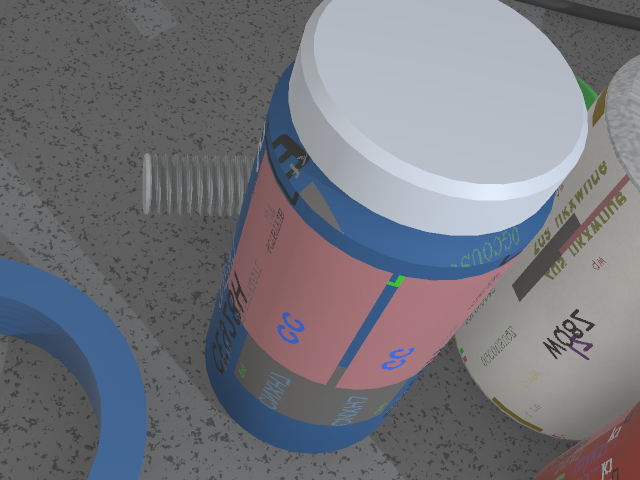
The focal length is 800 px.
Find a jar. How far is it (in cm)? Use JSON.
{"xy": [384, 208], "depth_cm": 14.3}
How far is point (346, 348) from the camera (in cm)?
18.0
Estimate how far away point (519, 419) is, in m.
0.26
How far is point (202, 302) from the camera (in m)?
0.26
